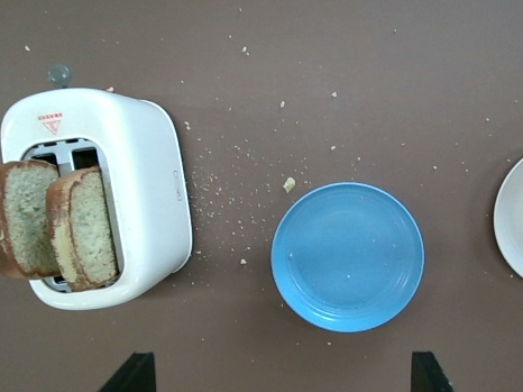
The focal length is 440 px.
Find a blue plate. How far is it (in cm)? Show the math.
Position in the image: (347, 248)
Edges: (280, 223), (414, 290)
Span in the image = √((414 − 280)² + (290 − 223)²) = 150 px
Physical span ≈ 19.6 cm
Depth = focal length × physical span ÷ span in the image = 440 × 19.6 ÷ 150 = 57.5 cm
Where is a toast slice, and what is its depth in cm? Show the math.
Position in the image: (15, 187)
Edges: (19, 162), (20, 278)
Span in the image = √((20 − 19)² + (278 − 162)²) = 116 px
Physical span ≈ 10.0 cm
Depth = focal length × physical span ÷ span in the image = 440 × 10.0 ÷ 116 = 37.9 cm
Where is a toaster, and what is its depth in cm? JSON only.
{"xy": [75, 129], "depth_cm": 41.7}
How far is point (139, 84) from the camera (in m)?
0.570
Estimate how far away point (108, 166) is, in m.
0.420
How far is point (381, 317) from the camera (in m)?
0.572
